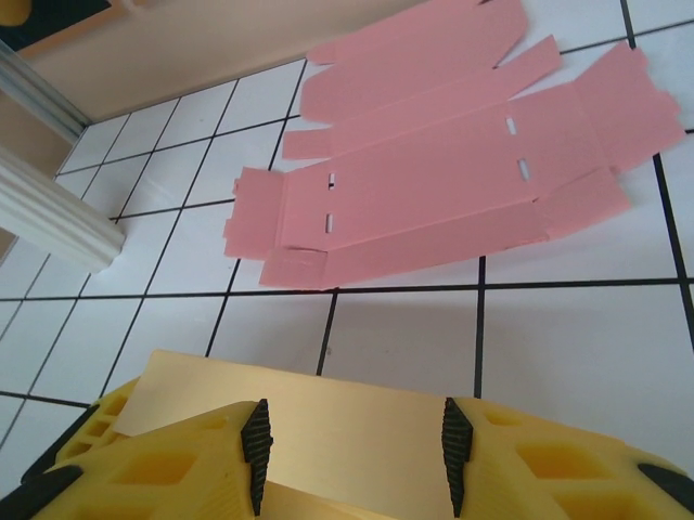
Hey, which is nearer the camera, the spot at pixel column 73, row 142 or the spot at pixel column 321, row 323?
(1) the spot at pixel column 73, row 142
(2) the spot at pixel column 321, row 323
(2) the spot at pixel column 321, row 323
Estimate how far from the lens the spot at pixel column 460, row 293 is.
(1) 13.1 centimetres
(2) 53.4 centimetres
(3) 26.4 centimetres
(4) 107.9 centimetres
(3) 26.4 centimetres
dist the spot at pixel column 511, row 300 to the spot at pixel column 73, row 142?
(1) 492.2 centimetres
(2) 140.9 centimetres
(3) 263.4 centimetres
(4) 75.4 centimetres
(4) 75.4 centimetres
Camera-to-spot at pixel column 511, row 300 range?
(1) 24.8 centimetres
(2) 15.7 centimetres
(1) 24.8 centimetres
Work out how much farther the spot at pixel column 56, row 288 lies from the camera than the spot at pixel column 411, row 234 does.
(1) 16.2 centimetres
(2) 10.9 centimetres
(1) 16.2 centimetres
